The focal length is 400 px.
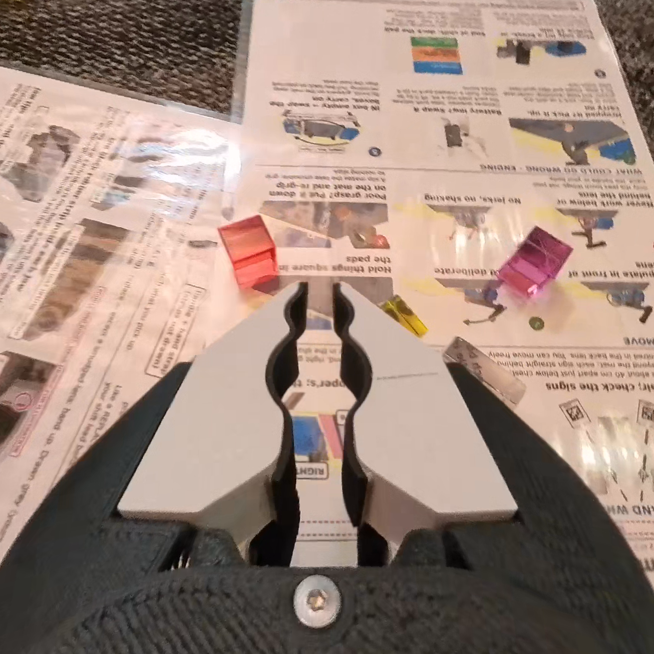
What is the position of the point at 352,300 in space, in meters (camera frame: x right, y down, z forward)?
(0.007, -0.008, 0.120)

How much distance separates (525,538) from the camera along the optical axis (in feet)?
0.201

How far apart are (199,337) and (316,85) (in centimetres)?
20.3

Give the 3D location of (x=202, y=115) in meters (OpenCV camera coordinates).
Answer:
(-0.086, -0.146, 0.274)

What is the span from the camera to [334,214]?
250mm

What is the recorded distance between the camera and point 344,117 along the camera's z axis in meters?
0.280

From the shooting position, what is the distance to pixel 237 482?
69 millimetres

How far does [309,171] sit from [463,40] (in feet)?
0.581

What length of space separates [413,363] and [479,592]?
0.051 meters

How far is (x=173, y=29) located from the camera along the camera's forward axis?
30.2 centimetres

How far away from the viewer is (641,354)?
8.96 inches

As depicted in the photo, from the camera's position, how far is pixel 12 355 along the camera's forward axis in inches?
8.24

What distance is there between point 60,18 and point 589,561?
43.4 cm

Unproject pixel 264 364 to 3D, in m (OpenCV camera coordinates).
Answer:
(-0.015, 0.009, 0.095)

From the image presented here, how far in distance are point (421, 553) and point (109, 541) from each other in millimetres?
47

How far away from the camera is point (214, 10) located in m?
0.311

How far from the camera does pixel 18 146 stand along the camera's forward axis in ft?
0.841

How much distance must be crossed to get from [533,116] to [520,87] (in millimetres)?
28
